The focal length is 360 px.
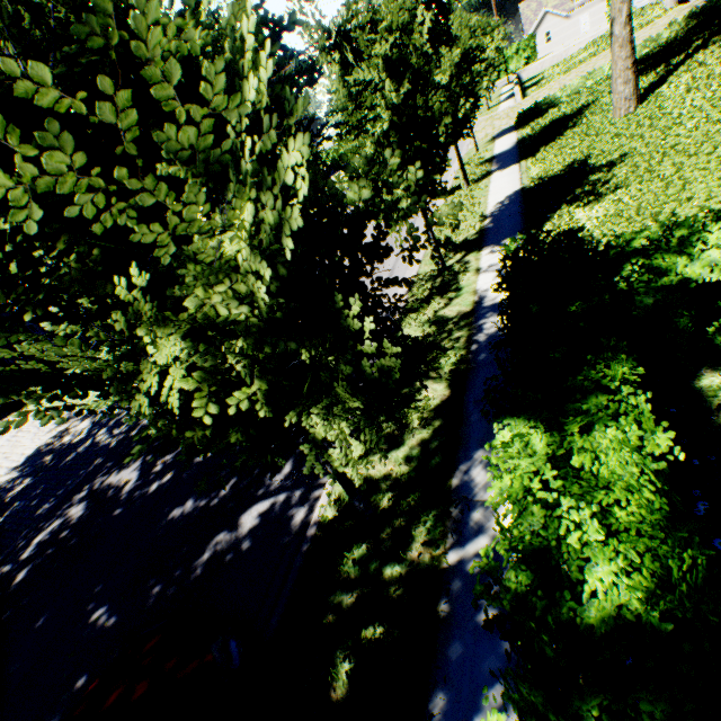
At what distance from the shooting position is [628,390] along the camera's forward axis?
3.00 metres

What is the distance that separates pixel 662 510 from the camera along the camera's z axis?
7.75 ft

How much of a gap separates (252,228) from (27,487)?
49.2 feet

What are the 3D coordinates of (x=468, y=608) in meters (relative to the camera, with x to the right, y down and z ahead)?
(1.10, 2.54, 3.69)

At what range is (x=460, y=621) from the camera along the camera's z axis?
363 centimetres

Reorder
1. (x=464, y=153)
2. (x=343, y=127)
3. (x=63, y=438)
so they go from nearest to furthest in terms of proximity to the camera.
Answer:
1. (x=343, y=127)
2. (x=63, y=438)
3. (x=464, y=153)

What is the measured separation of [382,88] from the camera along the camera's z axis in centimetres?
754

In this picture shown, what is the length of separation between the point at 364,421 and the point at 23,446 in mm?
18611

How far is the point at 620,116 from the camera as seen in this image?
1315 cm

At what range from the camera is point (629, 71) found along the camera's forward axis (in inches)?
485

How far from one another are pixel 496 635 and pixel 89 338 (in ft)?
85.8

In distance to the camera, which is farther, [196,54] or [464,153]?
[464,153]

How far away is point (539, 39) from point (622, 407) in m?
80.7

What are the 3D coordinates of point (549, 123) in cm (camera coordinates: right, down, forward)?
(956, -1202, 1827)

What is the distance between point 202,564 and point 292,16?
7007 mm

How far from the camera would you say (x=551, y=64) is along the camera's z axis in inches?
1614

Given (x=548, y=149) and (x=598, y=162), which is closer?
(x=598, y=162)

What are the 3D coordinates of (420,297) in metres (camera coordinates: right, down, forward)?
(1.61, -1.67, 9.60)

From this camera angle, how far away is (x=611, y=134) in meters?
12.3

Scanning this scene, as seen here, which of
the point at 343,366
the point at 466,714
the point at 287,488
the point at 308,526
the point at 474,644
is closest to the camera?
the point at 343,366

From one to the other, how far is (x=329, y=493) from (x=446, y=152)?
779 cm

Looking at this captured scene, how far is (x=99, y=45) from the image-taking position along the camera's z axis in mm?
1034

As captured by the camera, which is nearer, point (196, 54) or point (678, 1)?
point (196, 54)
